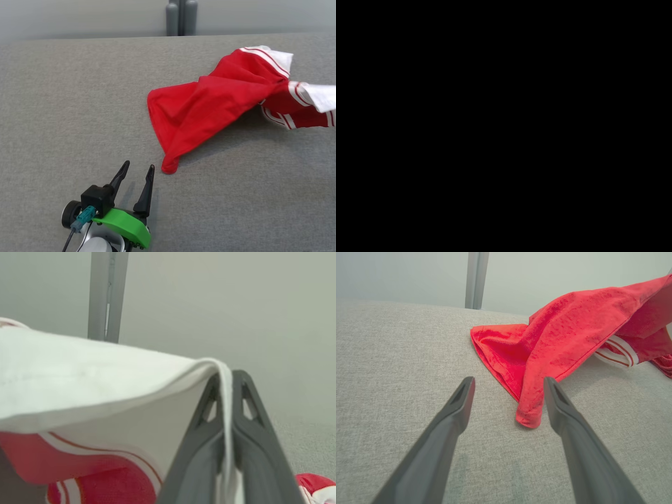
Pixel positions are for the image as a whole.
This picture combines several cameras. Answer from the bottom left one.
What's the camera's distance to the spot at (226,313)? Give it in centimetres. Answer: roughly 69 centimetres
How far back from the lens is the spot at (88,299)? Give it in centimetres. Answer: roughly 74 centimetres
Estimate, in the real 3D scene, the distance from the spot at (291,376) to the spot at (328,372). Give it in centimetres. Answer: roughly 9 centimetres
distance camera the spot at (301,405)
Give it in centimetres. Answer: roughly 76 centimetres
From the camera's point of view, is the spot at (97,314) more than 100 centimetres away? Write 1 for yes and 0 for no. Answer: 0
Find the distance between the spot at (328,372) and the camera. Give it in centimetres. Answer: roughly 70 centimetres
